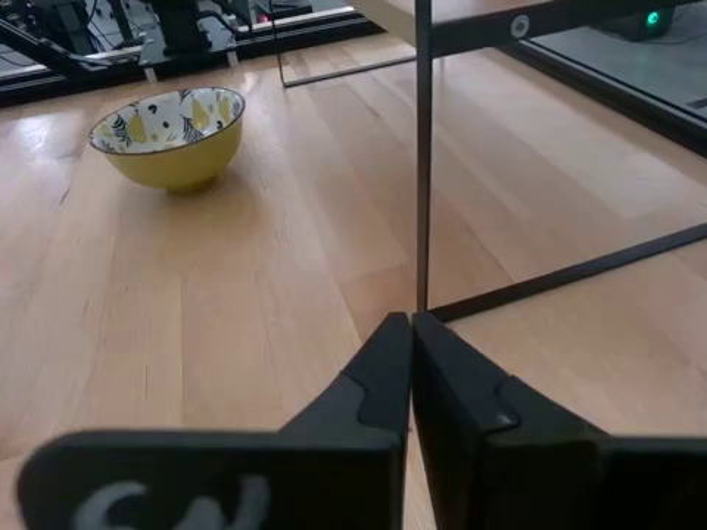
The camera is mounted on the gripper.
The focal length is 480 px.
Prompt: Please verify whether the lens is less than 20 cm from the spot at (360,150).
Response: no

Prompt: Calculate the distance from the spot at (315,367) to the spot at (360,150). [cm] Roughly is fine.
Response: ~23 cm

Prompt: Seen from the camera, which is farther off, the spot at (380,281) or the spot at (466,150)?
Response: the spot at (466,150)

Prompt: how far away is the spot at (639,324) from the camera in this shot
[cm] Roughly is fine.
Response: ~23 cm

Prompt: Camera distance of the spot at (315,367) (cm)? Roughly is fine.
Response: ~24 cm

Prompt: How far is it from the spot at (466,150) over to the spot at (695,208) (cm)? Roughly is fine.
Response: ~17 cm

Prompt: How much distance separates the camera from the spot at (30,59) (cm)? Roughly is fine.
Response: ~66 cm

